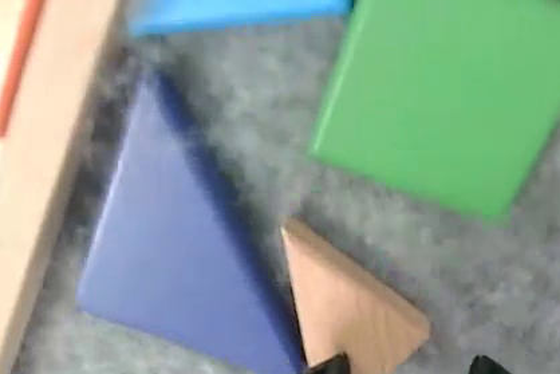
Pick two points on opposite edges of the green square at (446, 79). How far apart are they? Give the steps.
Actual size ≈ 3.4 cm
Edges: (345, 41), (556, 121)
Size in the image = √((556 - 345)² + (121 - 41)²) = 226 px
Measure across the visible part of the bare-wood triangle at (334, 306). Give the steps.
Actual size ≈ 3.0 cm
Edges: (285, 255), (394, 368)
Size in the image = √((394 - 285)² + (368 - 255)²) = 157 px
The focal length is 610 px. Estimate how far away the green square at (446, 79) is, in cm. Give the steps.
Depth = focal length × actual size / size in the image = 610 × 3.4 / 226 = 9.2 cm
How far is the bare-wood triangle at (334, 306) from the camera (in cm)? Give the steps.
Depth = focal length × actual size / size in the image = 610 × 3.0 / 157 = 11.7 cm
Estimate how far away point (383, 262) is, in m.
0.12
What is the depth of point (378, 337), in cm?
11.4
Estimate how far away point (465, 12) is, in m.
0.09
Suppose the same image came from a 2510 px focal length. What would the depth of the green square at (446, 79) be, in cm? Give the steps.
Depth = focal length × actual size / size in the image = 2510 × 3.4 / 226 = 37.8 cm
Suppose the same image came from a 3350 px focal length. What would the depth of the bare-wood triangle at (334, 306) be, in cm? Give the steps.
Depth = focal length × actual size / size in the image = 3350 × 3.0 / 157 = 64.0 cm
